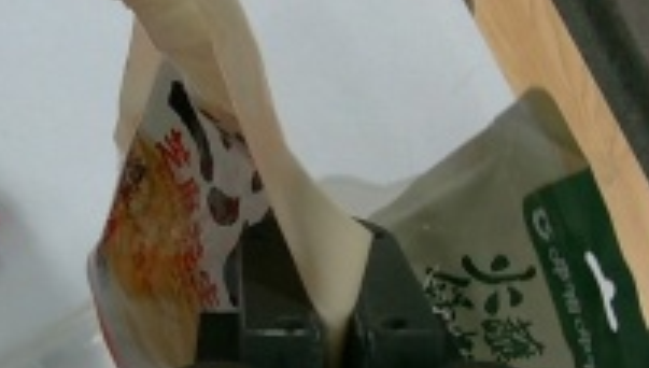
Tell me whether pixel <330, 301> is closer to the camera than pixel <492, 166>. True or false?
True
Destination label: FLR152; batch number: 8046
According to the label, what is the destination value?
FLR152
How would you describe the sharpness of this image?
Somewhat blurry and low-resolution
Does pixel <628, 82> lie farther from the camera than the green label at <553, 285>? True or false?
True
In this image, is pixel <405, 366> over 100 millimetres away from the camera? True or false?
False
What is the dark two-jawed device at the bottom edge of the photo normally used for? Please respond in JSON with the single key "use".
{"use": "gripping and holding objects"}
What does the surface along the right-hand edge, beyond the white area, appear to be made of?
It appears to be made of light-coloured wood or a wood-effect material.
